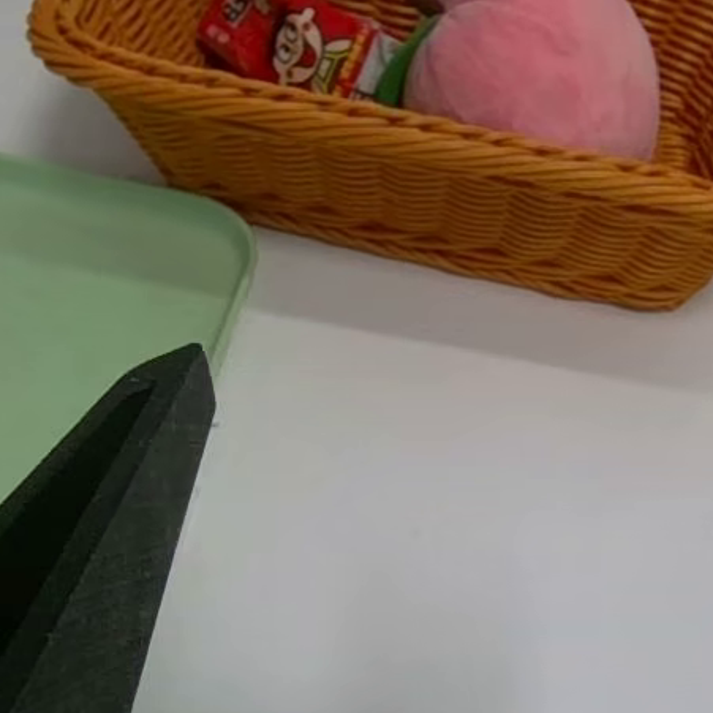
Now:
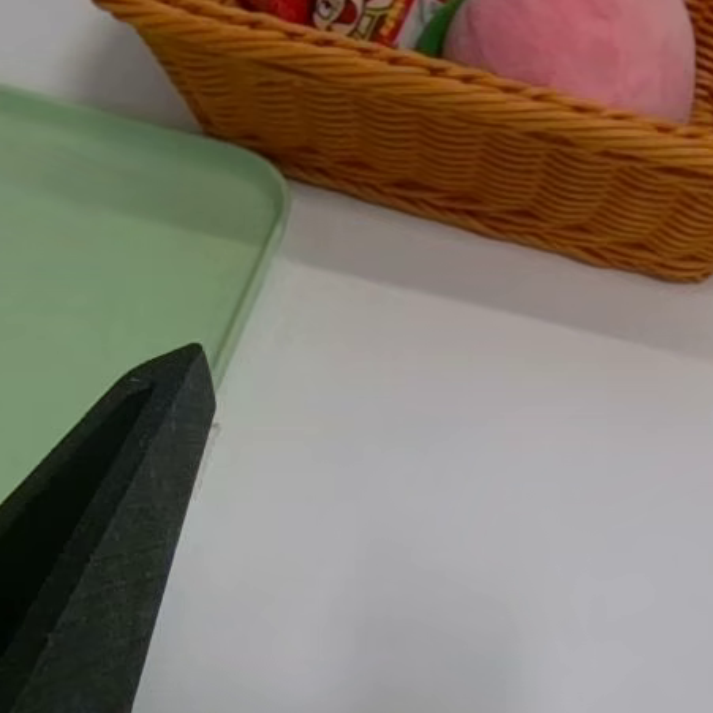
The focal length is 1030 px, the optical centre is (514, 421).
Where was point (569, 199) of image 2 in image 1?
[537, 238]
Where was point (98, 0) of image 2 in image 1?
[51, 65]
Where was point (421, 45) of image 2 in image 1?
[381, 88]
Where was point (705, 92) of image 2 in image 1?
[672, 114]
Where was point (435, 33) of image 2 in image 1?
[395, 75]
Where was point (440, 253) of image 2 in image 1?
[410, 295]
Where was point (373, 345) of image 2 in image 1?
[346, 394]
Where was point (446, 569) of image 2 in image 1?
[425, 623]
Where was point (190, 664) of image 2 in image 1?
out of view
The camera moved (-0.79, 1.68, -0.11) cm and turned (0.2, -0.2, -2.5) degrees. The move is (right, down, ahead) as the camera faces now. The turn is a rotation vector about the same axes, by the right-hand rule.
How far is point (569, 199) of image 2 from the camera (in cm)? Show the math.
Match in image 1: (537, 238)
Lens distortion: small
Without the rotation = (537, 238) rotated by (-0.2, 0.2, 2.5) degrees = (548, 243)
Shift in y = 243 - 199 = 44 px
Pixels from centre = 243 - 421 = -178 px
Depth = (focal length × move down - pixels from centre × move ahead) / shift = (1030 × 1.68 - (-178) × (-0.11)) / 44 = (1730.4 - 19.58) / 44 = 1710.82 / 44 = 38.9 cm
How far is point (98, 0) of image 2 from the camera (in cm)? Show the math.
Match in image 1: (51, 65)
Lens distortion: small
Without the rotation = (51, 65) rotated by (-0.2, 0.2, 2.5) degrees = (72, 50)
Shift in y = 50 - 0 = 50 px
Pixels from centre = 50 - 421 = -371 px
Depth = (focal length × move down - pixels from centre × move ahead) / shift = (1030 × 1.68 - (-371) × (-0.11)) / 50 = (1730.4 - 40.81) / 50 = 1689.59 / 50 = 33.8 cm
